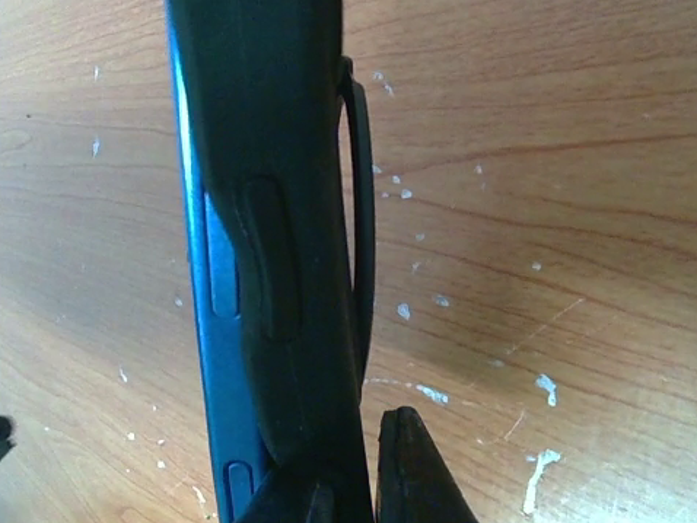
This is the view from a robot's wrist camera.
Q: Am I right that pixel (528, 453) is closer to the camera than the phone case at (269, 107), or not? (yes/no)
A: No.
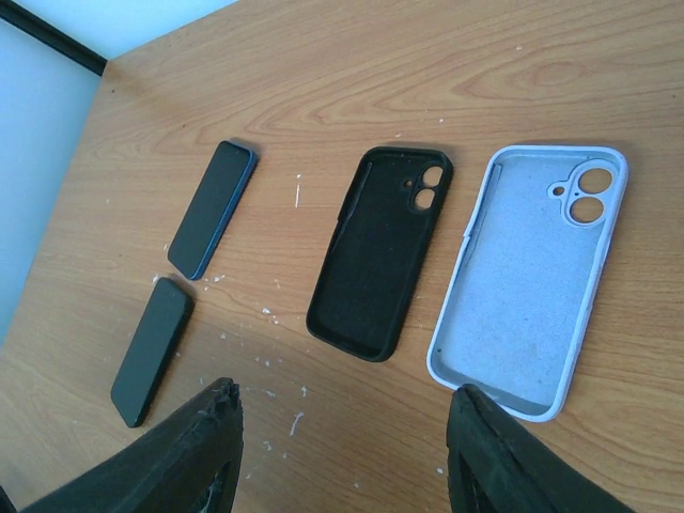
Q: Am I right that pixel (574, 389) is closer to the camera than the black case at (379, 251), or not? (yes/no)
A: Yes.
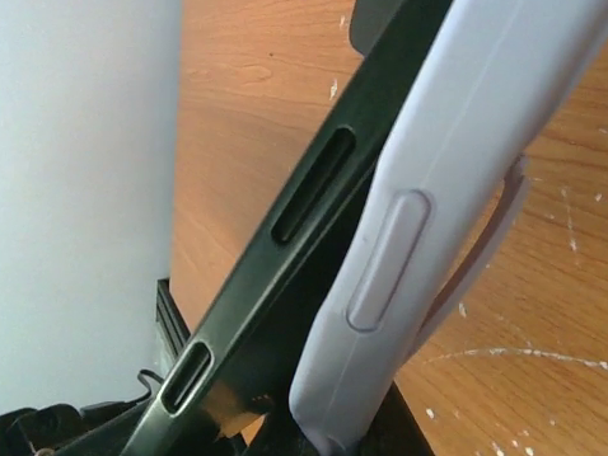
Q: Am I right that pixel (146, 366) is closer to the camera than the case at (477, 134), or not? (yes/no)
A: No.
